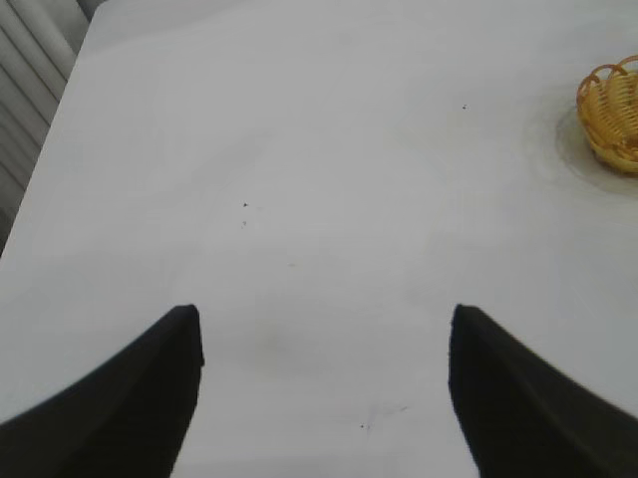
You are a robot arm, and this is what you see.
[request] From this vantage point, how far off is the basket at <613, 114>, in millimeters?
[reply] Estimated at 433 millimeters.
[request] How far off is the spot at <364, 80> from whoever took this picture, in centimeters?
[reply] Roughly 51.6 centimeters.
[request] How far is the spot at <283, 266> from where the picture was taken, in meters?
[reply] 0.398 meters or so.
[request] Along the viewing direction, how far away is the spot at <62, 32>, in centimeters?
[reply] I'd estimate 64.2 centimeters.
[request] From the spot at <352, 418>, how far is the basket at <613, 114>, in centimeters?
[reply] Looks like 32.8 centimeters.
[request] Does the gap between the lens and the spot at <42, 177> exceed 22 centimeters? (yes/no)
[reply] yes
